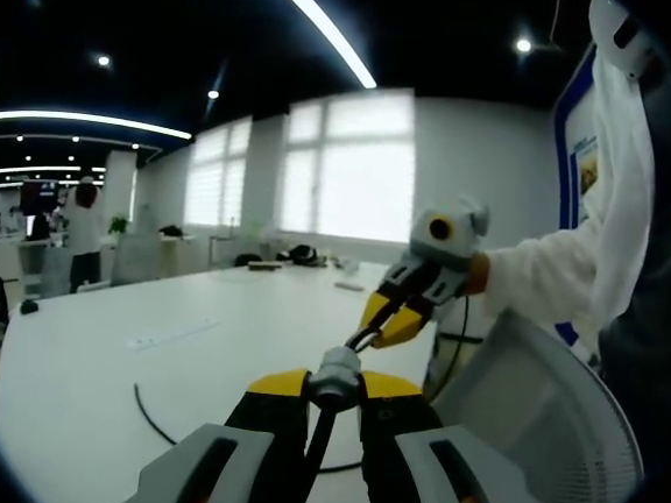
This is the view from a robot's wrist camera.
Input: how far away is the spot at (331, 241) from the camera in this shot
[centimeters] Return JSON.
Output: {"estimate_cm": 275.4}
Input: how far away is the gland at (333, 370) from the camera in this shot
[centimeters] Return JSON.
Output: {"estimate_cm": 10.2}
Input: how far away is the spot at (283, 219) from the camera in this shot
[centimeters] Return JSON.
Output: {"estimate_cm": 297.3}
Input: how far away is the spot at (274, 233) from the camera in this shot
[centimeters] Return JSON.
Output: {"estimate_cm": 300.4}
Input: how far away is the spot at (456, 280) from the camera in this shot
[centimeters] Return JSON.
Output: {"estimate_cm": 23.7}
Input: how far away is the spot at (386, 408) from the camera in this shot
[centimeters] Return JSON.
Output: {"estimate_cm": 7.4}
